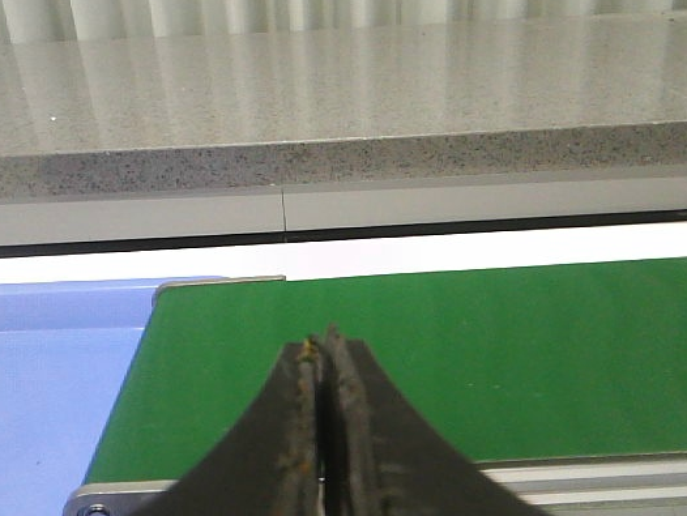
Find the real distance, not the image one, between the surface at column 256, row 241 and the surface at column 166, row 414. Measure in cm. 30cm
I need to know which of the surface at column 660, row 464 and the surface at column 291, row 372 is farther from the camera. the surface at column 660, row 464
how far away is the surface at column 256, row 241 from the camera in this shot
Measure in cm. 57cm
What's the extra depth of the surface at column 84, row 161 beyond the surface at column 282, row 299 (cm)? 16cm
At what distance from the camera does the surface at column 47, row 345 appear (cm)? 44cm
Find the depth of the surface at column 166, row 414. Measure in cm. 28cm
Can you estimate how far the surface at column 84, row 161 is from the surface at column 282, row 299 (cm)? 26cm
